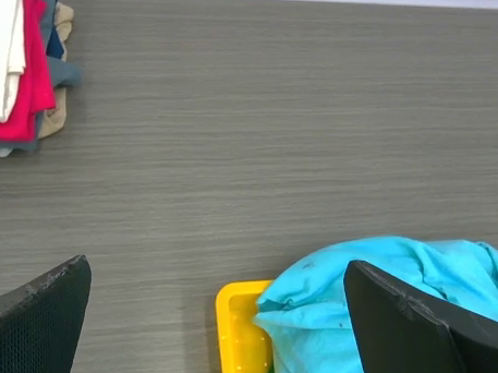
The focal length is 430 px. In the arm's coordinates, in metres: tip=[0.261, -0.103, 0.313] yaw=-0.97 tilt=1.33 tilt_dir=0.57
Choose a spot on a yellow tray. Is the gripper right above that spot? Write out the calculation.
Yellow tray: at (245, 345)
Going straight down, the gripper lands at: (190, 369)
Offset right in the picture ≈ 0.055 m
Offset up in the picture ≈ 0.023 m
Picture right, in the arm's axes = (cos(yaw), sin(yaw)) = (cos(-0.97), sin(-0.97)) = (0.565, -0.825)
Picture up, in the arm's axes = (-sin(yaw), cos(yaw)) = (0.825, 0.565)
Move = offset right × picture right + offset up × picture up = 0.055 × (0.565, -0.825) + 0.023 × (0.825, 0.565) = (0.050, -0.032) m
New position = tip + move = (0.261, -0.103) + (0.050, -0.032) = (0.311, -0.135) m
Distance to move = √(0.050² + (-0.032)²) = 0.059 m
Lined up (within 0.02 m)? 0.059 ≥ 0.02, so no
